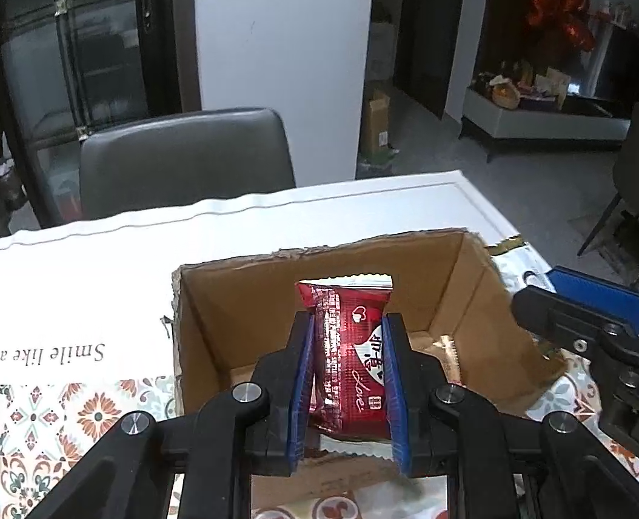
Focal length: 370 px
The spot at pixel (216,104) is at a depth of 118.2 cm.
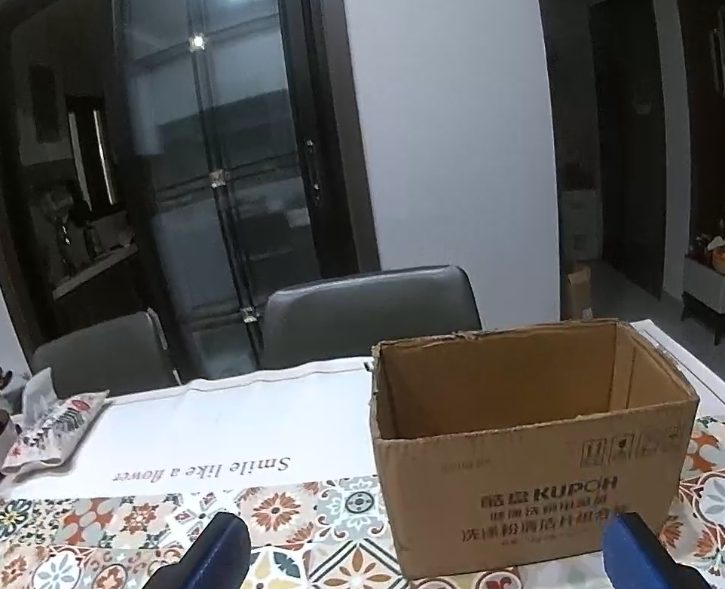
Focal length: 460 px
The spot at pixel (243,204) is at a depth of 155.7 cm.
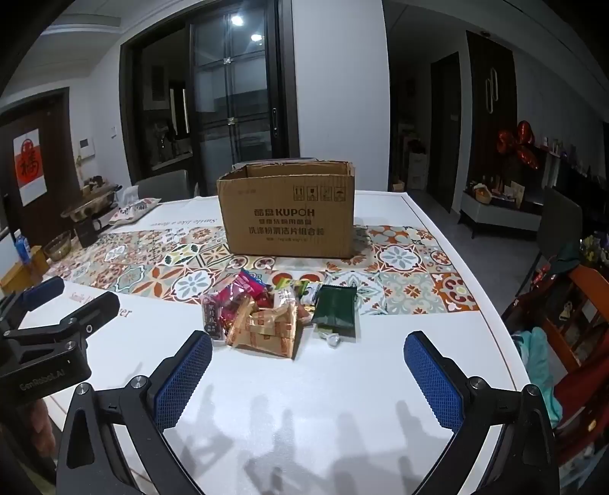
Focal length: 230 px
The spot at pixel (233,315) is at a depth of 29.9 cm.
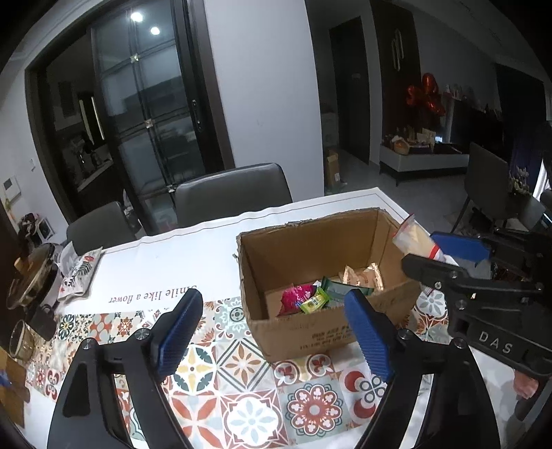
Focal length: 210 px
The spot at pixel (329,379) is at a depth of 25.6 cm.
